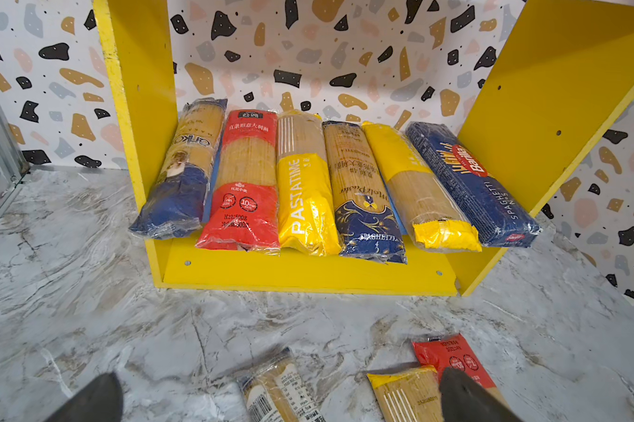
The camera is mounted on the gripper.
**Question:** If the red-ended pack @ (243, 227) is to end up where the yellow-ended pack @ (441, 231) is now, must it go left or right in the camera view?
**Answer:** Right.

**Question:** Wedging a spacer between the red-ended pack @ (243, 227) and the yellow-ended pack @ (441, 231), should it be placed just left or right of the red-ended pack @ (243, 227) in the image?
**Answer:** Right.

